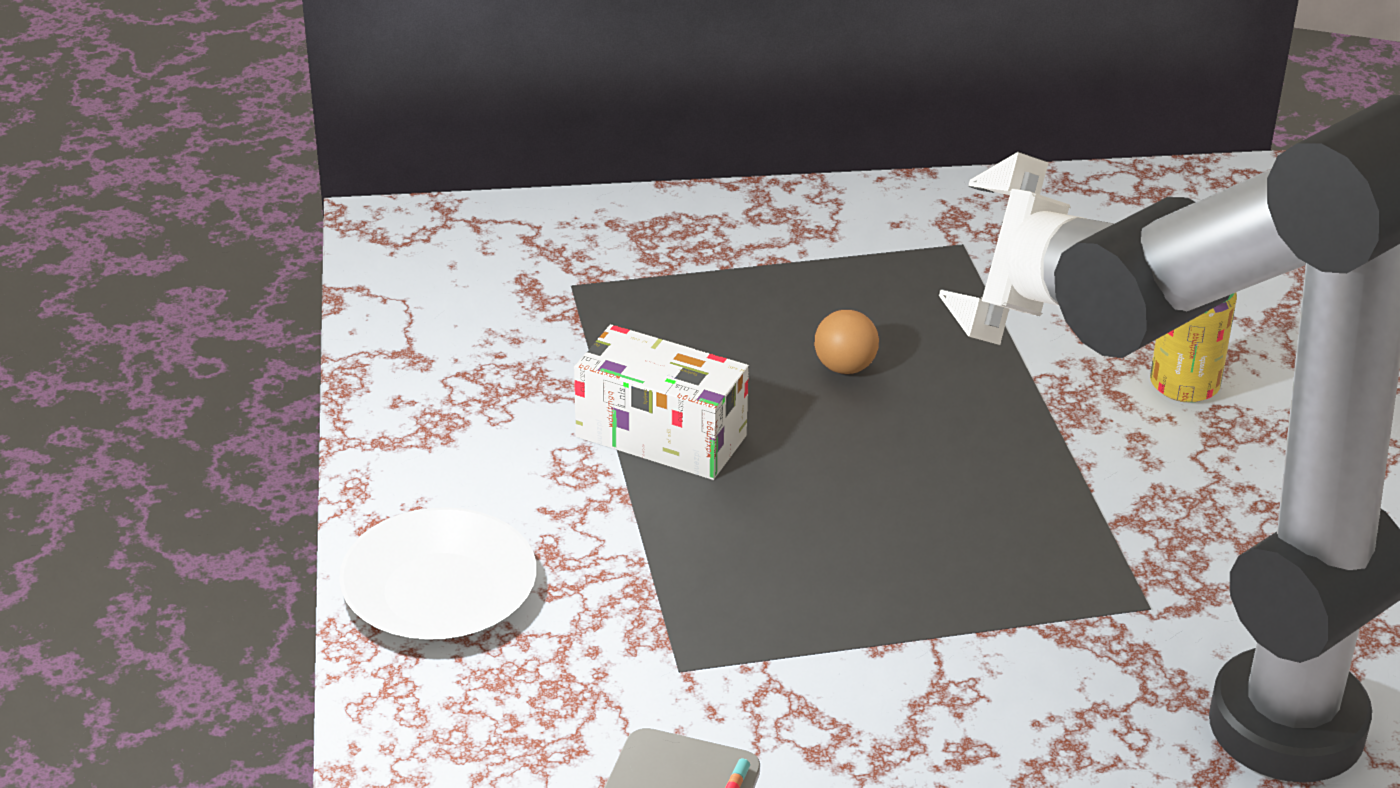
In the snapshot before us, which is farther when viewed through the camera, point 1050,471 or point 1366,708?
point 1050,471

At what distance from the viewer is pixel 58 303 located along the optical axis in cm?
352.7

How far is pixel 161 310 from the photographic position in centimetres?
351.7

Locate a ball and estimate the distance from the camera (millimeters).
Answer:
[846,341], 2092 millimeters

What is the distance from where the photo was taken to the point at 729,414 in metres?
2.001

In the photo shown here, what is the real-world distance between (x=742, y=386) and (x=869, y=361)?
0.151 m

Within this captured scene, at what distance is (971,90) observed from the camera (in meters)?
2.498

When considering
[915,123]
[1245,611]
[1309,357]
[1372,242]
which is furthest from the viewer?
[915,123]

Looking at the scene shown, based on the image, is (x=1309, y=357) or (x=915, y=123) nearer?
(x=1309, y=357)

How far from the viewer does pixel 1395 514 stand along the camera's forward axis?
6.529ft

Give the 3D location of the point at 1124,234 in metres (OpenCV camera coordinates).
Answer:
(0.296, -0.111, 1.672)

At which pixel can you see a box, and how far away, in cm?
[661, 401], 198.6 cm

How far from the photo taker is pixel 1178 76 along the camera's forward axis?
8.256 ft

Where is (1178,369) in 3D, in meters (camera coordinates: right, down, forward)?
(0.415, -0.021, 2.081)

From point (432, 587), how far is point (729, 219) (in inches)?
23.14

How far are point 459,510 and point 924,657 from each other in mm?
395

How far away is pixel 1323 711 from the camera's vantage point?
5.703 ft

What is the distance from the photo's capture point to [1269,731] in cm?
174.2

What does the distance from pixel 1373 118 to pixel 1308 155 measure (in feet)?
0.170
